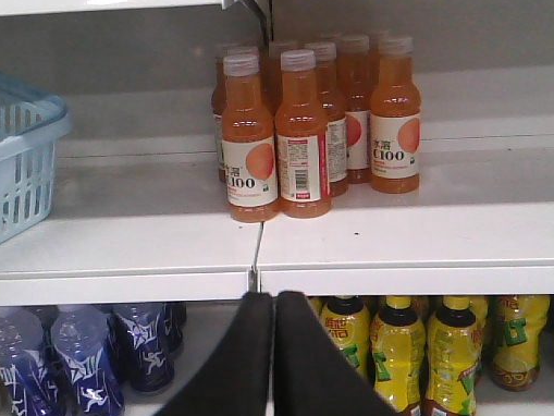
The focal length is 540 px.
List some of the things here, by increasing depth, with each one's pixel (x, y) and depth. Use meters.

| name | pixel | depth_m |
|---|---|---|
| orange juice bottle | [248, 136] | 0.618 |
| orange juice bottle | [300, 120] | 0.619 |
| orange juice bottle | [273, 86] | 0.642 |
| orange juice bottle | [333, 102] | 0.661 |
| orange juice bottle | [396, 101] | 0.668 |
| yellow bottle | [346, 319] | 0.686 |
| orange juice bottle | [353, 63] | 0.695 |
| orange juice bottle | [374, 38] | 0.701 |
| yellow bottle | [520, 319] | 0.713 |
| orange juice bottle | [218, 96] | 0.732 |
| dark blue bottle | [149, 367] | 0.799 |
| dark blue bottle | [173, 333] | 0.867 |

